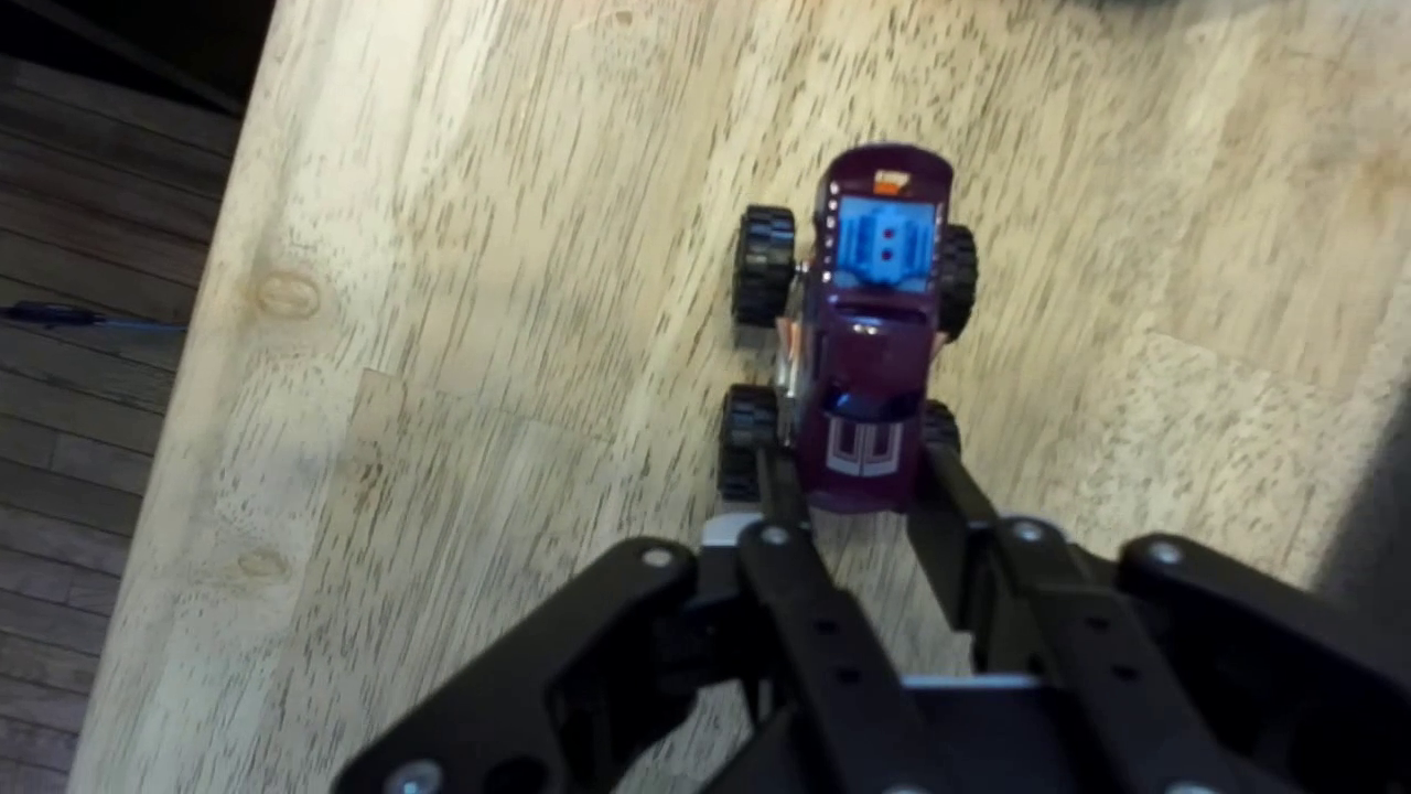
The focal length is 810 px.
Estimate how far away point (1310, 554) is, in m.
0.228
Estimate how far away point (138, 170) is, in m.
1.018
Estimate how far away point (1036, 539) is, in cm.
12.4
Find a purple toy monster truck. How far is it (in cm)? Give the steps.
Pixel: (869, 304)
Edge pixels: (831, 510), (869, 145)
Span in the image = sqrt((869 - 831)**2 + (510 - 145)**2) = 367 px
Real span ~ 7.0 cm
Depth = focal length * real span / span in the image = 810 * 7.0 / 367 = 15.4 cm
